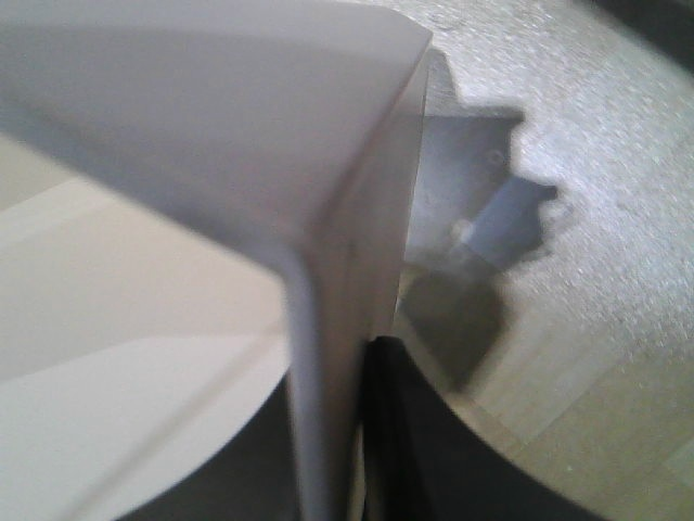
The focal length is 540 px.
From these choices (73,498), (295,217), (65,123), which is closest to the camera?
(295,217)

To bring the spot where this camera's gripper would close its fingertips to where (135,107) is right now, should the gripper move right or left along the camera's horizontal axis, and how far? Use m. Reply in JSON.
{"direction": "left", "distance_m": 0.030}

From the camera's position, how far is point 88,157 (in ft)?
0.231

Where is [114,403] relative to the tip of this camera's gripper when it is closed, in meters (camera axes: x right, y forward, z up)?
(-0.110, 0.133, -0.046)

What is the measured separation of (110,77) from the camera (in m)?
0.080

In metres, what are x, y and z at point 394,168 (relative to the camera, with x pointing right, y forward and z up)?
(0.010, 0.123, 0.017)

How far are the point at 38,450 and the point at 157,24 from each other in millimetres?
215

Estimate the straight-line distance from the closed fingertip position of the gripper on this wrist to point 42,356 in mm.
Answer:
215

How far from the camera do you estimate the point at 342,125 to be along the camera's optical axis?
87 mm

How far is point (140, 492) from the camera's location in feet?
0.751

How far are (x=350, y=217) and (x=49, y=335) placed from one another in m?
0.260

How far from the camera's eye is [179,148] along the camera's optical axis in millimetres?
71

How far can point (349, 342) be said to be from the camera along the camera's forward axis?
11.2cm

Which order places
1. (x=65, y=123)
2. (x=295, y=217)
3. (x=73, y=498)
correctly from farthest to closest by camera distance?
(x=73, y=498), (x=65, y=123), (x=295, y=217)

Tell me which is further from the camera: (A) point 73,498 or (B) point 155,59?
(A) point 73,498

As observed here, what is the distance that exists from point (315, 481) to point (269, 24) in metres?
0.117

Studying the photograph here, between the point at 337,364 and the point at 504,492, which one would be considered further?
the point at 337,364

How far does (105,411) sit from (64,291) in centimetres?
8.7

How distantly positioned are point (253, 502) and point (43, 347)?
258 millimetres

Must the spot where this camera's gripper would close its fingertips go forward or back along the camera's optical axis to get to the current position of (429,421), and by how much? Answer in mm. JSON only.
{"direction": "back", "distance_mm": 38}

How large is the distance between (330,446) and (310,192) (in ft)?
0.116

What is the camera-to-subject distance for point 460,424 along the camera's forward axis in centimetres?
8.2

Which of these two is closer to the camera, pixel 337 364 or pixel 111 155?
pixel 111 155

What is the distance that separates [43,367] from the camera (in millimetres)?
264

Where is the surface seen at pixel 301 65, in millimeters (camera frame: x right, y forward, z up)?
(-10, 114, 37)

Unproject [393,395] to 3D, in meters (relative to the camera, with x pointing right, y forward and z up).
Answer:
(0.007, 0.090, -0.026)

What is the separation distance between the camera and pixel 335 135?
0.271 ft
